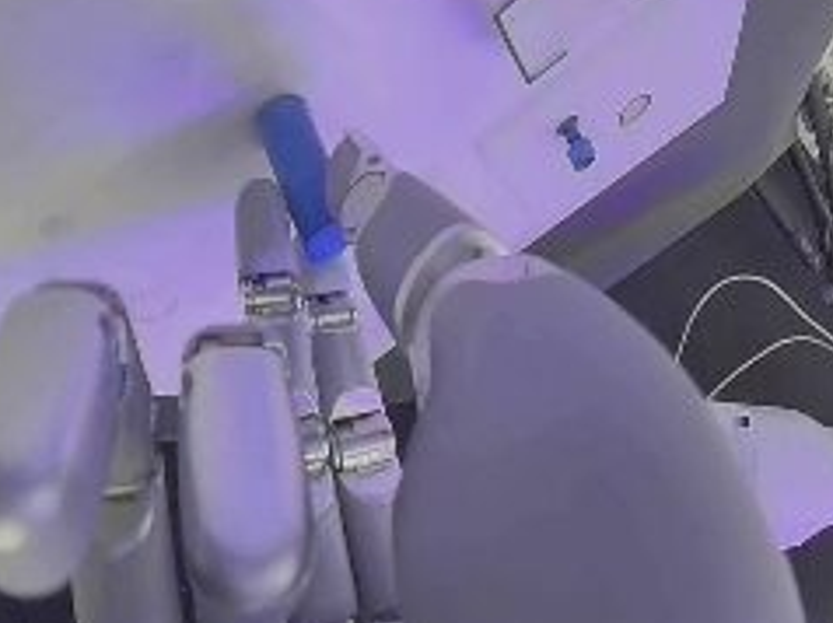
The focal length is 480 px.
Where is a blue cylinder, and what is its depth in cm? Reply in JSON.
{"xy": [285, 127], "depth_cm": 12.8}
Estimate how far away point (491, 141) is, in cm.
21.7
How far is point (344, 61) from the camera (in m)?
0.142
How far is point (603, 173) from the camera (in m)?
0.306
